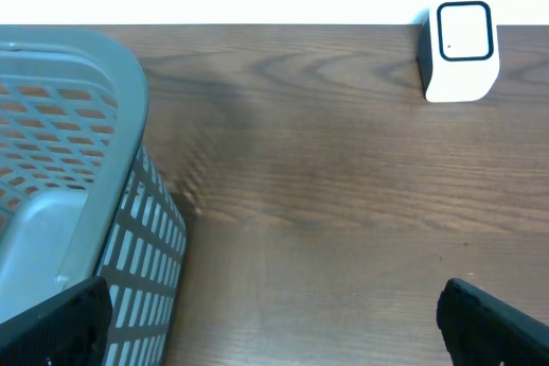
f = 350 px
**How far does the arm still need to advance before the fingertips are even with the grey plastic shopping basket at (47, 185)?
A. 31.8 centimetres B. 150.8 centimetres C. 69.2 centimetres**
A. 31.8 centimetres

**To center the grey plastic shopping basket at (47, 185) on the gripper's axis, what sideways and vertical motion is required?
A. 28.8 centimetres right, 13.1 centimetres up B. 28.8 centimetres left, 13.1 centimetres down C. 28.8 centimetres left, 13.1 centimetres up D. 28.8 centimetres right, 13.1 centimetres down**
B. 28.8 centimetres left, 13.1 centimetres down

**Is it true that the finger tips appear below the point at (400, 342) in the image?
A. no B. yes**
A. no

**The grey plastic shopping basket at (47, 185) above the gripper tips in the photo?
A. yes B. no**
A. yes

